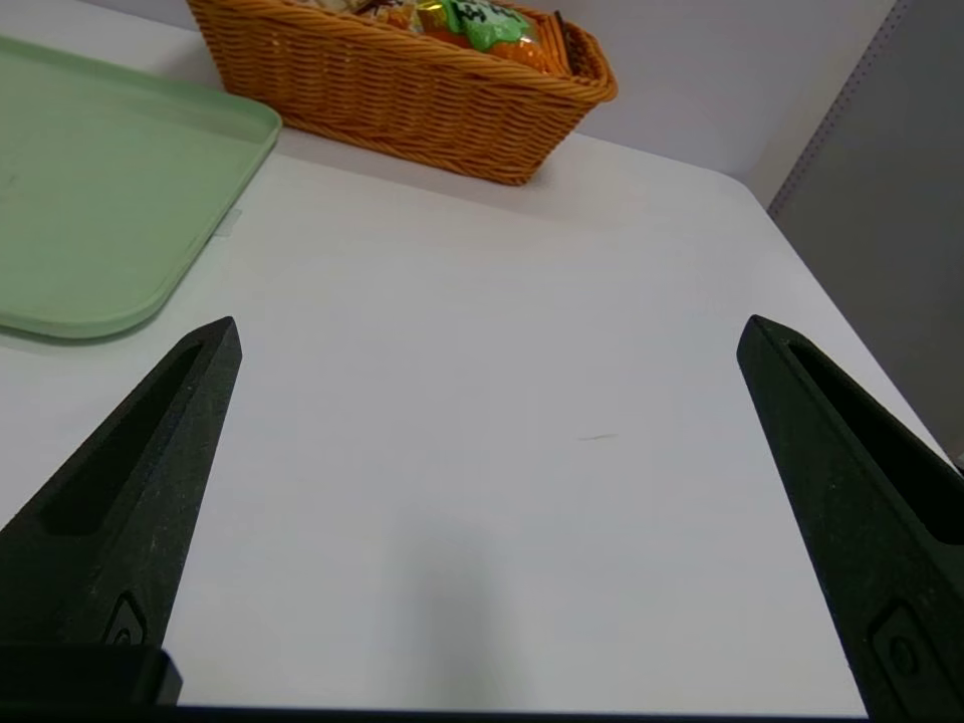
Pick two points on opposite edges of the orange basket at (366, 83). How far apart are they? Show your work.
Real size ≈ 24.8 cm
Edge pixels: (222, 77), (592, 108)
Size in pixels = √((592 - 222)² + (108 - 77)²) = 371 px
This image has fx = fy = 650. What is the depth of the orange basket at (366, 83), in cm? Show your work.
Distance from the camera = focal length · real size / size in pixels = 650 · 24.8 / 371 = 43.5 cm
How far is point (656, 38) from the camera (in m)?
0.559
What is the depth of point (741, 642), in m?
0.224
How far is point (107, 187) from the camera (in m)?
0.343
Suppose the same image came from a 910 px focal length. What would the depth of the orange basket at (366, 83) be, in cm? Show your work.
Distance from the camera = focal length · real size / size in pixels = 910 · 24.8 / 371 = 60.8 cm
